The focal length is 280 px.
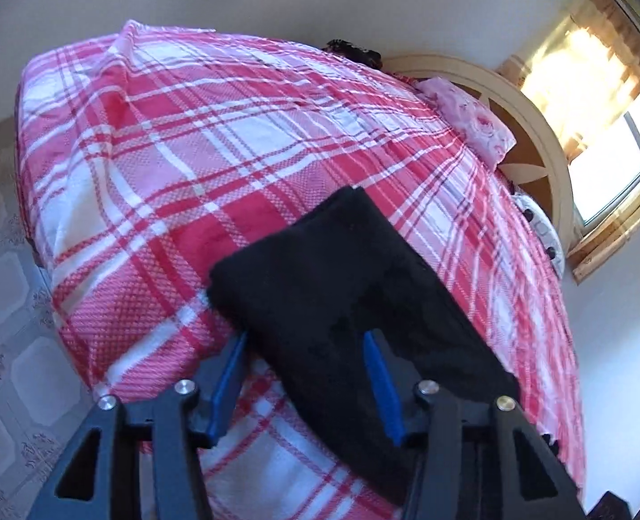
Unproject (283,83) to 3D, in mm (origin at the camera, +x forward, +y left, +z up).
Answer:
(285, 42, 218)

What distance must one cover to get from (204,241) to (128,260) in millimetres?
42

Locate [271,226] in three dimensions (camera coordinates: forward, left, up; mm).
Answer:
(163, 29, 20)

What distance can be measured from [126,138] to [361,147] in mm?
244

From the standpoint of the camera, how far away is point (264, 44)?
1.262ft

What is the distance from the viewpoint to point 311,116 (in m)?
0.27

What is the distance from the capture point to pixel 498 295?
13.12 inches

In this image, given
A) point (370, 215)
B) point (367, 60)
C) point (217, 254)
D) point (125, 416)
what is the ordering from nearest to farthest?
point (125, 416) → point (217, 254) → point (370, 215) → point (367, 60)

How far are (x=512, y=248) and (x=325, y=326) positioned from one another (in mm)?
613

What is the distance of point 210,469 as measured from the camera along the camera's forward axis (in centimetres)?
8.3

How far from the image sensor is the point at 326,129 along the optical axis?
0.27 metres

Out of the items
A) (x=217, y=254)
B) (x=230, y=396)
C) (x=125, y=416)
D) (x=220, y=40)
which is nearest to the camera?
(x=125, y=416)

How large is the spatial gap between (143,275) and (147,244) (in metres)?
0.02

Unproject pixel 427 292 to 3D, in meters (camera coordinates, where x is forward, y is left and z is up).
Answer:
(0.170, -0.071, -0.021)

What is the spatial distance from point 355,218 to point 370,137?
225 millimetres

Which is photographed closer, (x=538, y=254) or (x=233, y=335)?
(x=233, y=335)

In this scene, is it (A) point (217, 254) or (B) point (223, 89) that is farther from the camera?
(B) point (223, 89)

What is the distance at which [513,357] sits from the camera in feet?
0.91

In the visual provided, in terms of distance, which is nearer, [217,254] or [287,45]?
[217,254]

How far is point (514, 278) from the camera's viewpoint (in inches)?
16.85

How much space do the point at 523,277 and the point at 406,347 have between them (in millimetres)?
534

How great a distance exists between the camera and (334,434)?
0.10 m

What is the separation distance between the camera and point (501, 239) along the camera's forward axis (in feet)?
1.57
